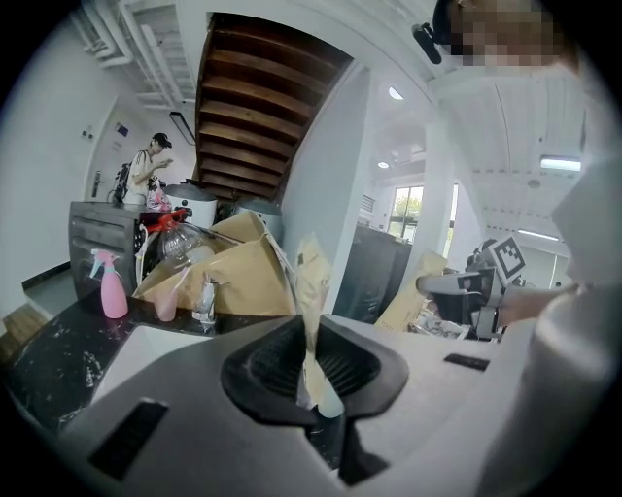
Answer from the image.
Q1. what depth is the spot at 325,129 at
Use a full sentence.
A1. Relative to the camera, the spot at 325,129 sits at a depth of 140.6 cm.

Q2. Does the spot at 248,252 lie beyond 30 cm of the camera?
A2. yes

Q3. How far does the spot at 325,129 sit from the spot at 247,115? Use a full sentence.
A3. The spot at 247,115 and the spot at 325,129 are 88.1 cm apart.

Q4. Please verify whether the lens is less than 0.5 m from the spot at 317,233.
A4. no

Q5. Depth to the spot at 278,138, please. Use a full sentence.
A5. The spot at 278,138 sits 158.2 cm from the camera.

